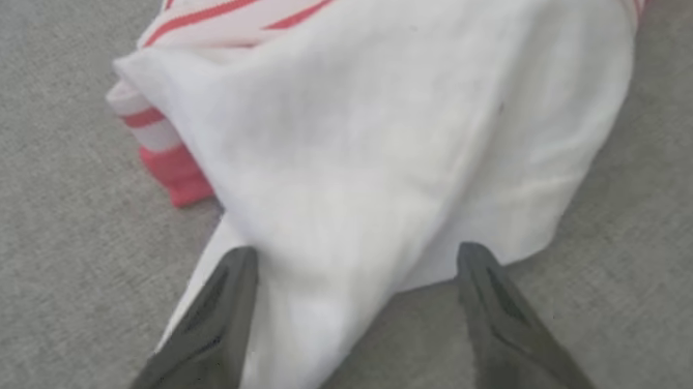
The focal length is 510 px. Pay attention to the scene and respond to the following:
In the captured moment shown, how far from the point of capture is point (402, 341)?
10.6cm

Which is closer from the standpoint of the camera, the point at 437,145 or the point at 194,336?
the point at 194,336

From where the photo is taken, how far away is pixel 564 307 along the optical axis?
0.359 ft

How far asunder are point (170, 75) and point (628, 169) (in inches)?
4.42

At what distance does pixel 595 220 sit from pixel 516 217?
24 mm

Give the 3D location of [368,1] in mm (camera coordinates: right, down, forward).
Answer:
(5, -40, 108)

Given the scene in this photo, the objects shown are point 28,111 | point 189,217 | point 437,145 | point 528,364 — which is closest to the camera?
point 528,364

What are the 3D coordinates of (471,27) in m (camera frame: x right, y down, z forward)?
(0.026, -0.034, 0.104)

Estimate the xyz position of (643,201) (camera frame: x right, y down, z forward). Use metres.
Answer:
(0.074, 0.002, 0.123)

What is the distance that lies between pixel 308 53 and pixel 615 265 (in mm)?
84

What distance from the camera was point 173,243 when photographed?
0.397 feet

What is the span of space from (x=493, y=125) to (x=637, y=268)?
5.0 centimetres

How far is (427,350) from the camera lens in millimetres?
105

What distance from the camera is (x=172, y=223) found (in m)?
0.124

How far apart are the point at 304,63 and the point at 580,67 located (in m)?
0.060

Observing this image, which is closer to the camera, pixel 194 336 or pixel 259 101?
pixel 194 336

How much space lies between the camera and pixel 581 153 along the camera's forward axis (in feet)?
0.371

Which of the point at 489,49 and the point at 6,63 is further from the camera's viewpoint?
the point at 6,63

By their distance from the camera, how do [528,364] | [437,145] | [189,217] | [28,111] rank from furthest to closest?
[28,111] > [189,217] > [437,145] > [528,364]

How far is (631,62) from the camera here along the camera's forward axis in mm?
117

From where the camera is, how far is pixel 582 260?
0.378 feet

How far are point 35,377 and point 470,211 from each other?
0.099 metres

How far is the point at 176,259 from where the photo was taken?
119 mm
